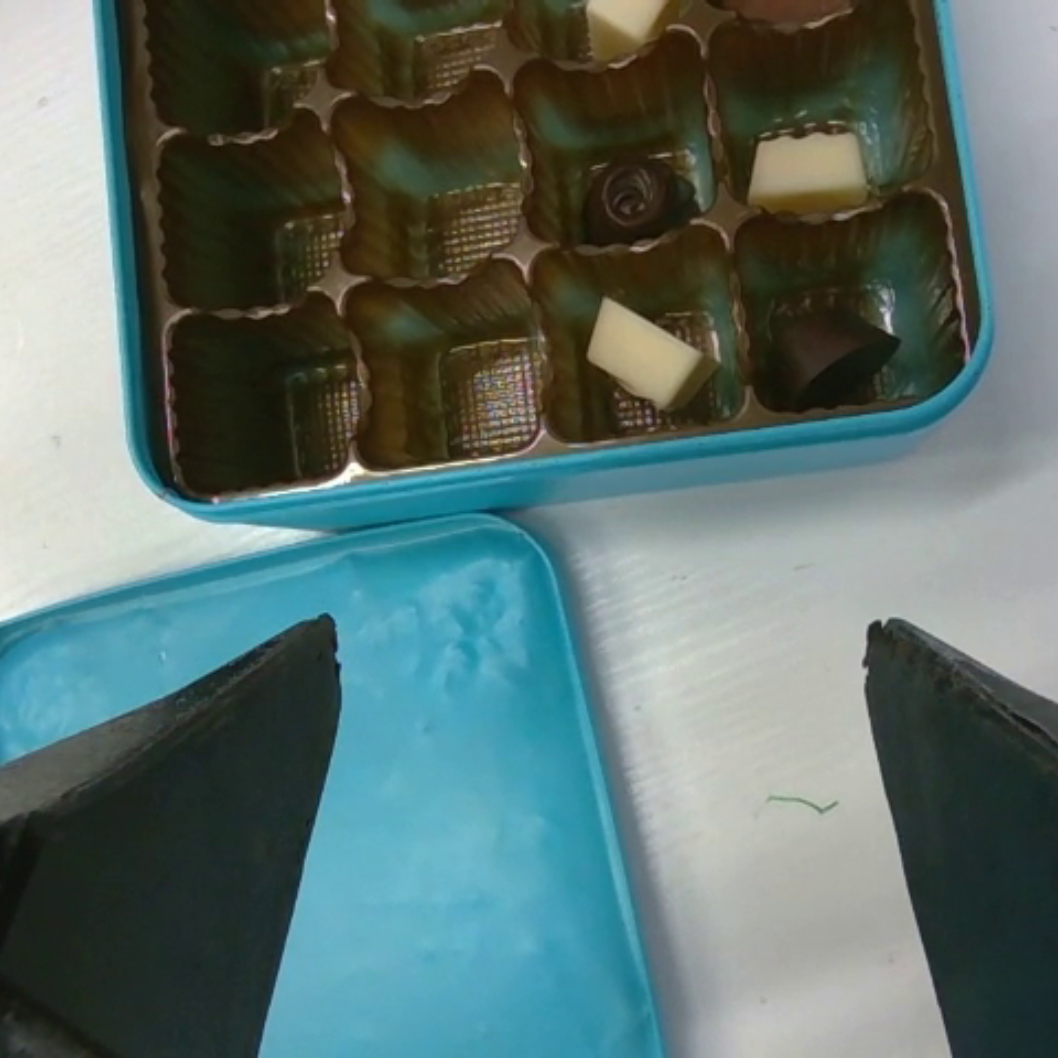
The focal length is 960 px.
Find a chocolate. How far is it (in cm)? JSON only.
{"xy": [829, 351], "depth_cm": 20.5}
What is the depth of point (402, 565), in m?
0.255
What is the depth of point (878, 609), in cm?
23.4
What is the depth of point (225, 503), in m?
0.203
